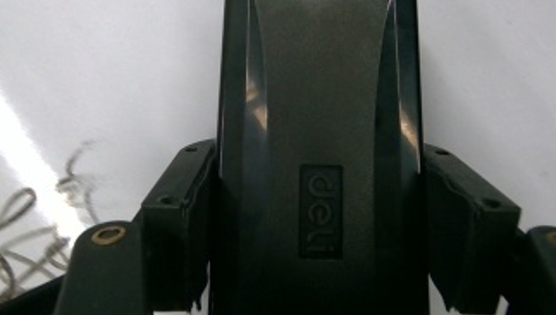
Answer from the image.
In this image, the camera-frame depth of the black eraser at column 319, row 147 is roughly 7.6 cm.
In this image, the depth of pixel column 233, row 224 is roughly 7.5 cm.
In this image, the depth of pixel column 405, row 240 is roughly 7.5 cm.
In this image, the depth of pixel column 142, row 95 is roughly 11.7 cm.
